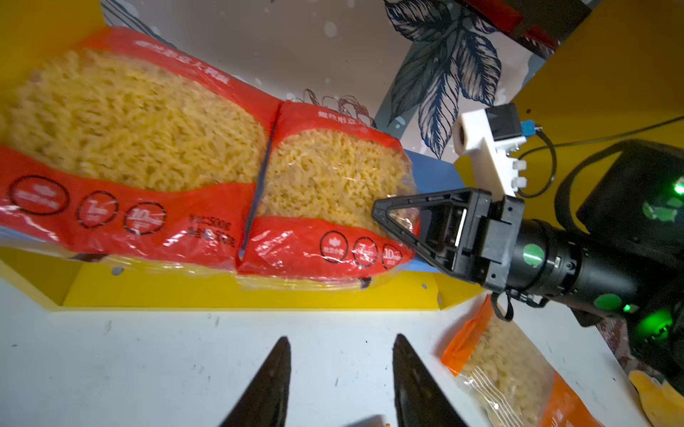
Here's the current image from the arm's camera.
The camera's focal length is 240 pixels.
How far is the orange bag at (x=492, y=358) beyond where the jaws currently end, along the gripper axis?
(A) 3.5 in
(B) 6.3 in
B
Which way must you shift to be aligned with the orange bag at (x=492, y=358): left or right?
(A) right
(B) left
A
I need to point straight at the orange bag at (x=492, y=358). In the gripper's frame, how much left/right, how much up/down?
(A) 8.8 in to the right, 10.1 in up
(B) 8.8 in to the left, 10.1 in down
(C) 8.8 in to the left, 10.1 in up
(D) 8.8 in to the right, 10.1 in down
D
